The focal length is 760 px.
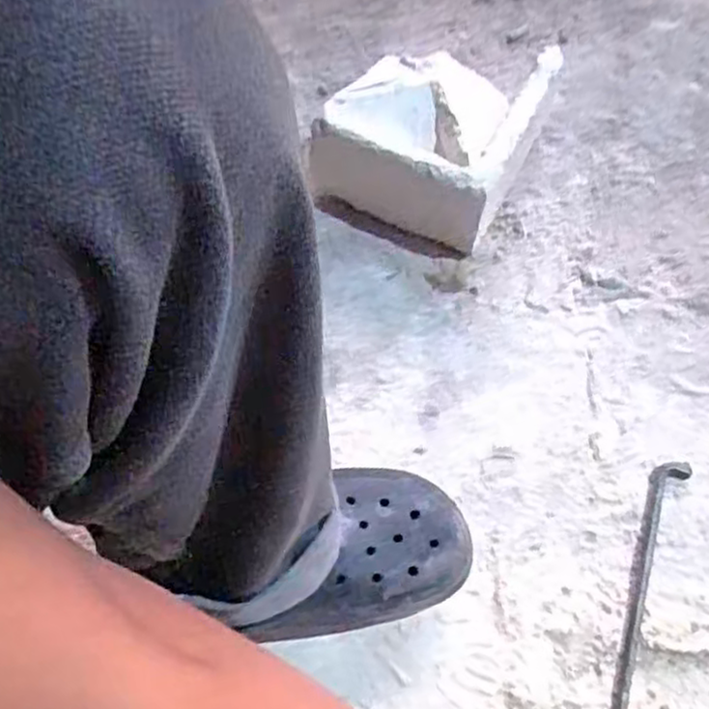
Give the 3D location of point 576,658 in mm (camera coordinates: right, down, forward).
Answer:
(175, 239, 589)

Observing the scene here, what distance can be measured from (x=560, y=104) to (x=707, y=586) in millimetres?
525

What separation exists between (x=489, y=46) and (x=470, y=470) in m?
0.534

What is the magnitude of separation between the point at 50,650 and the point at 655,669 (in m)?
0.550

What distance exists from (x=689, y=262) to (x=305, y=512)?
1.815 feet

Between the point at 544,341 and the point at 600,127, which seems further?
the point at 600,127

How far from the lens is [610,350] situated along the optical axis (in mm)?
701

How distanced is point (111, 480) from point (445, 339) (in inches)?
19.20

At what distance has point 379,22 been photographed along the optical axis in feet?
2.959

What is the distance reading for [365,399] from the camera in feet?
2.185

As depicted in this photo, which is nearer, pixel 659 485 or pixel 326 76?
pixel 659 485

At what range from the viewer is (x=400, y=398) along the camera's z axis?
668mm

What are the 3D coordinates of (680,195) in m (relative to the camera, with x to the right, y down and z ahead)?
(0.348, -0.169, 0.807)

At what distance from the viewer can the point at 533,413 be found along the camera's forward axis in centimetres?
66.6

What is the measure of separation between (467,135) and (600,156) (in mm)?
221

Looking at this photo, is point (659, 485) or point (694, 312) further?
point (694, 312)

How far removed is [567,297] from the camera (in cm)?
72.9

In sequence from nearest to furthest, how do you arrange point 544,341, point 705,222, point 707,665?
point 707,665 < point 544,341 < point 705,222

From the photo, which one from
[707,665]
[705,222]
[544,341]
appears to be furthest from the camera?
[705,222]

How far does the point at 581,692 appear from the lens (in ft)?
1.899

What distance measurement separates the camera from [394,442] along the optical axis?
64.9 cm

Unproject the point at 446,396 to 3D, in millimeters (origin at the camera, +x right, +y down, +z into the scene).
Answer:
(82, 37, 670)

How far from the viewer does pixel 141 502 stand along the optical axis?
0.276 m
